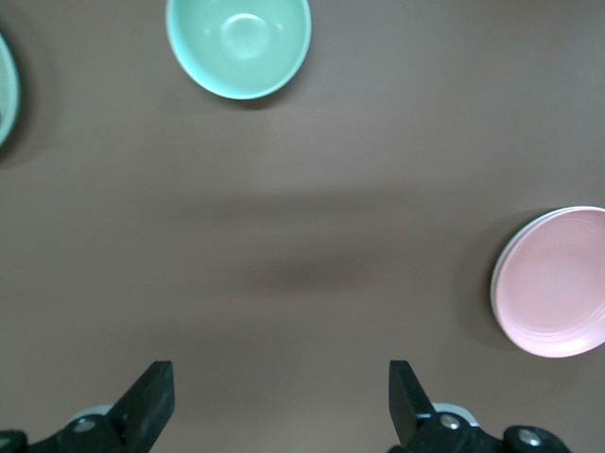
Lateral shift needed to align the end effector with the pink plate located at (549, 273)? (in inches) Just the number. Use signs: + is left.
-12.8

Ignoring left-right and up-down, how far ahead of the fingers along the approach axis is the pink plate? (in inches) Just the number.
12.0

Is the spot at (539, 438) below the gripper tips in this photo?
yes

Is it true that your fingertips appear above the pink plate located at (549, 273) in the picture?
no

